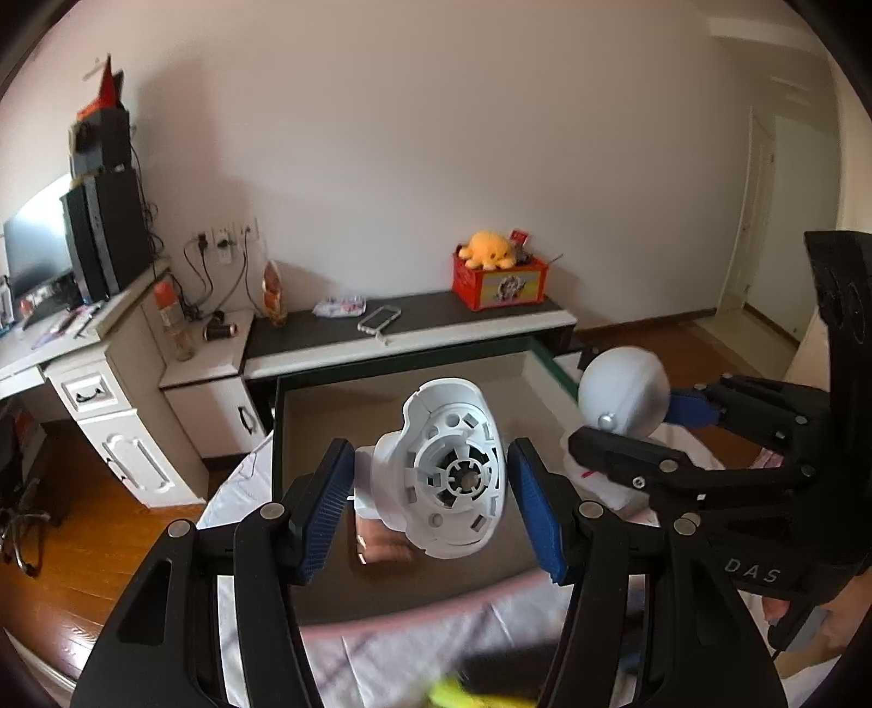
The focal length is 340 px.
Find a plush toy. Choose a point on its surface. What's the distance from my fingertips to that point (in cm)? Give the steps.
Where the fingertips would meet: at (426, 445), depth ≈ 13.1 cm
Plush toy: at (489, 251), depth ≈ 110.4 cm
Ahead = object depth - fingertip depth = 110.4 - 13.1 = 97.3 cm
Right of the fingertips ≈ 21.3 cm
Down from the fingertips ≈ -40.0 cm
Total distance = √(ahead² + right² + down²) = √(97.3² + 21.3² + (-40.0)²) = 107.3 cm
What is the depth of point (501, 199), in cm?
119.8
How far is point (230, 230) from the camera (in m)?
0.941
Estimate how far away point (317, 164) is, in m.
0.930
